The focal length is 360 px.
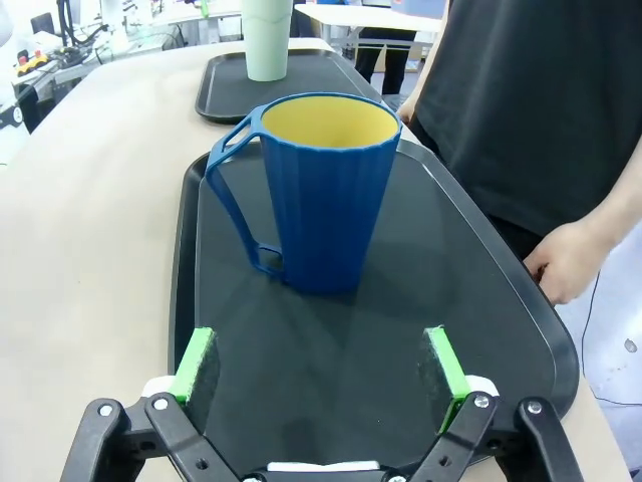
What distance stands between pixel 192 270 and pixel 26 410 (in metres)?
0.168

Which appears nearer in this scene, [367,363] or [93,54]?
[367,363]

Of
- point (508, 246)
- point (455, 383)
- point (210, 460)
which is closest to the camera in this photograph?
point (210, 460)

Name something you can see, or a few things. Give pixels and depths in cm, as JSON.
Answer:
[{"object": "blue mug", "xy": [327, 191], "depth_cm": 18.3}]

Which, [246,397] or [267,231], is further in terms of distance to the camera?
[267,231]

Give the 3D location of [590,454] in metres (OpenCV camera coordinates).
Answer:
(0.181, 0.138, 0.166)

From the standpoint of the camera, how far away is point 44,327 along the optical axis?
0.219 meters

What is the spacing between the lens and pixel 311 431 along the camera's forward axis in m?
0.186

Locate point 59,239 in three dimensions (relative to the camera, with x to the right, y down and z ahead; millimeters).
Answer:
(-254, -9, 288)

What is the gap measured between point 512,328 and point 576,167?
0.234 meters

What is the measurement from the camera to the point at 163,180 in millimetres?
355

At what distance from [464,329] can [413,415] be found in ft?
0.247

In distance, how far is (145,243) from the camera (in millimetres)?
288

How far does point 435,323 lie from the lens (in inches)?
9.48

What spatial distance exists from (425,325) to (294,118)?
16.2 centimetres

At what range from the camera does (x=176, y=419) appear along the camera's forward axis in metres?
0.080

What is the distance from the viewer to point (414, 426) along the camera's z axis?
0.189m

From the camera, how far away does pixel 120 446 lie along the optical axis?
77 millimetres
